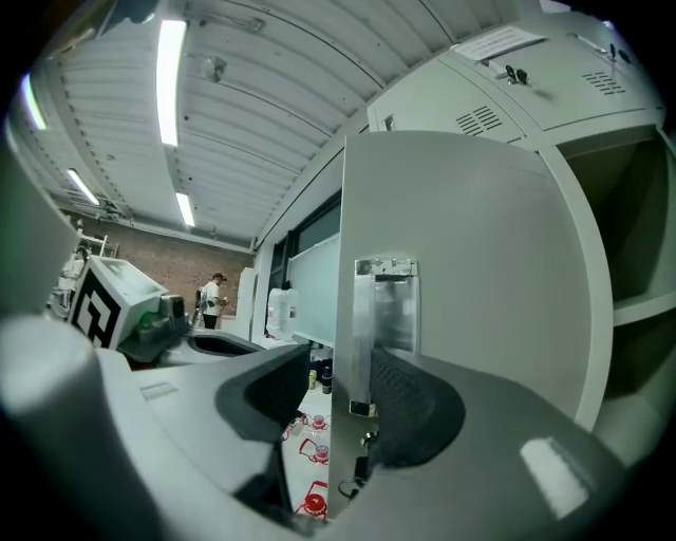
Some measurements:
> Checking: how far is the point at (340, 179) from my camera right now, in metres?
1.76 m
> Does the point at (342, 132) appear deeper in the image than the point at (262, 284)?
No
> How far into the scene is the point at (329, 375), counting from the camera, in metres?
1.30 m
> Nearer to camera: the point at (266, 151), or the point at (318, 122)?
The point at (318, 122)
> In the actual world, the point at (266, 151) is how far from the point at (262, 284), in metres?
2.64 m
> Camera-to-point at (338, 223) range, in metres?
1.95 m
